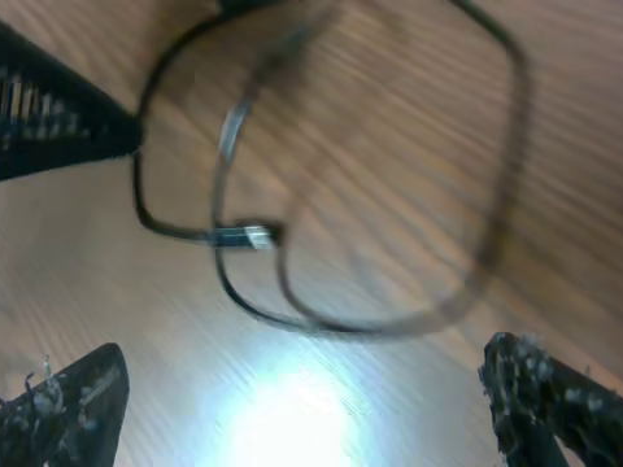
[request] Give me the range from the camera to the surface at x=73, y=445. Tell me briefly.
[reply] The camera depth at the surface at x=73, y=445 is 3.1 inches.
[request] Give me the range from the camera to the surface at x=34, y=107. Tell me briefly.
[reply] The camera depth at the surface at x=34, y=107 is 5.8 inches.
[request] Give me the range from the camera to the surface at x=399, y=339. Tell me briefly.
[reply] The camera depth at the surface at x=399, y=339 is 8.0 inches.
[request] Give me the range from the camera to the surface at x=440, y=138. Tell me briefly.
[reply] The camera depth at the surface at x=440, y=138 is 8.2 inches.
